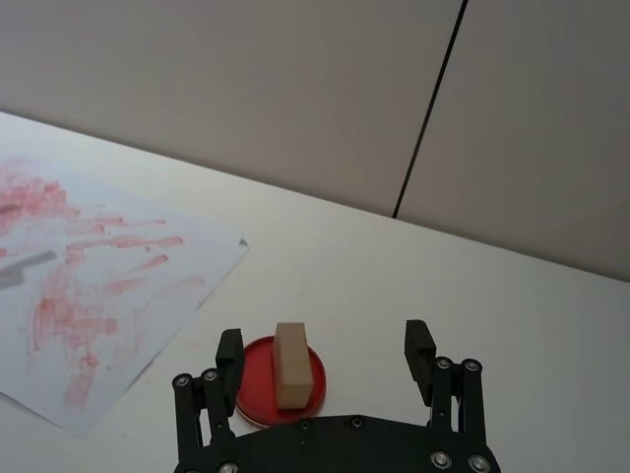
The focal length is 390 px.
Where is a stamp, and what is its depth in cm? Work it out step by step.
Position in the image: (293, 366)
Endpoints: (289, 322), (295, 409)
Size in pixels = √((295 − 289)² + (409 − 322)²) = 87 px
Actual size ≈ 5.5 cm
Depth = focal length × actual size ÷ size in pixels = 390 × 5.5 ÷ 87 = 24.7 cm
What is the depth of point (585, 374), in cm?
33.3
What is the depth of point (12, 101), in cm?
50.0
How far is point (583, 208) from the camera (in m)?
0.43
